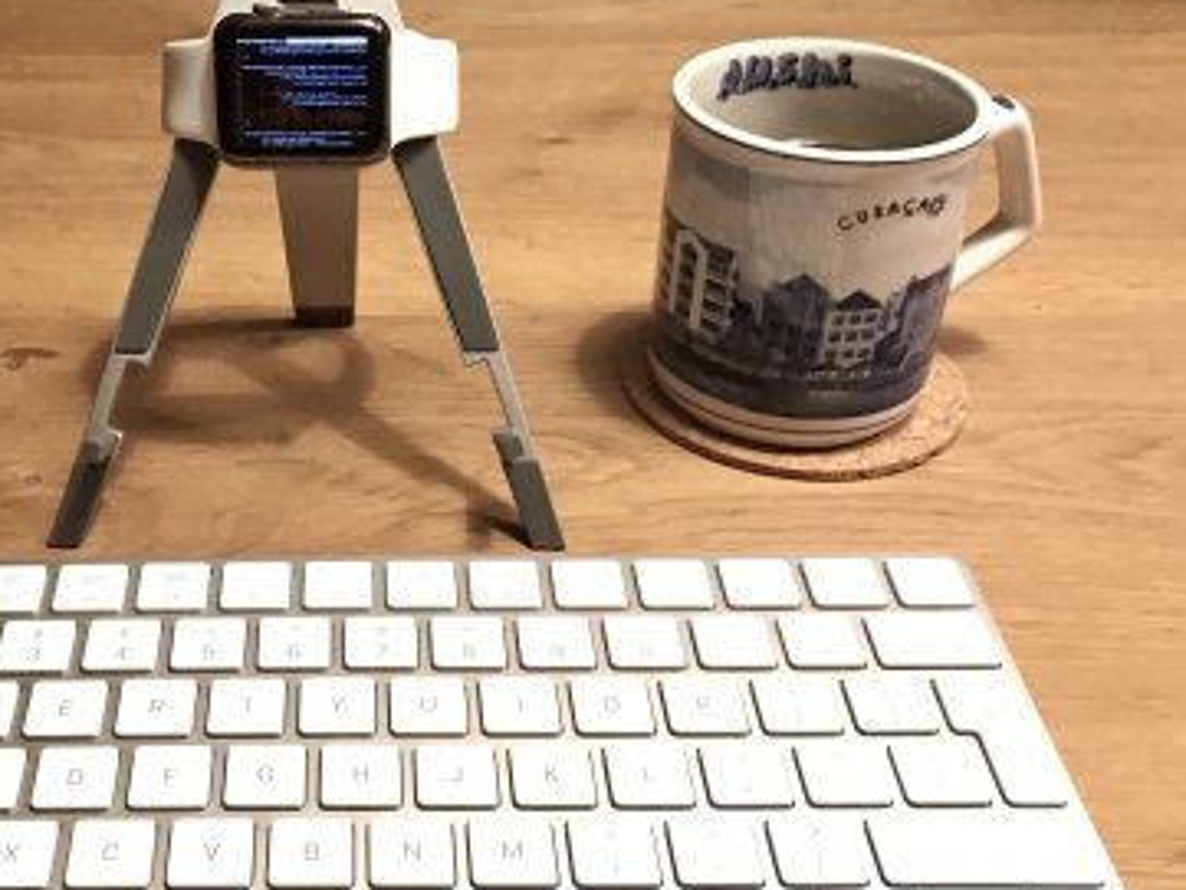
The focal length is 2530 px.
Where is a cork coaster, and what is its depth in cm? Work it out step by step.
Pixel: (809, 464)
Edge pixels: (635, 405), (957, 435)
Apparent size = √((957 − 635)² + (435 − 405)²) = 323 px
True size ≈ 7.9 cm
Depth = focal length × true size ÷ apparent size = 2530 × 7.9 ÷ 323 = 61.9 cm
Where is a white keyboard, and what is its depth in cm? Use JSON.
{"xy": [372, 796], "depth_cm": 51.1}
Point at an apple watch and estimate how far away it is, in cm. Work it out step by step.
Pixel: (300, 87)
Edge pixels: (215, 80), (389, 93)
Apparent size = √((389 − 215)² + (93 − 80)²) = 174 px
True size ≈ 3.9 cm
Depth = focal length × true size ÷ apparent size = 2530 × 3.9 ÷ 174 = 56.7 cm
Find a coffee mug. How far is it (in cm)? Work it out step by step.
Pixel: (822, 231)
Edge pixels: (724, 428), (911, 54)
Apparent size = √((911 − 724)² + (428 − 54)²) = 418 px
True size ≈ 9.9 cm
Depth = focal length × true size ÷ apparent size = 2530 × 9.9 ÷ 418 = 59.9 cm
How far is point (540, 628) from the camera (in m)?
0.55
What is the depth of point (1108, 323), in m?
0.66
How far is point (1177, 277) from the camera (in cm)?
67.4
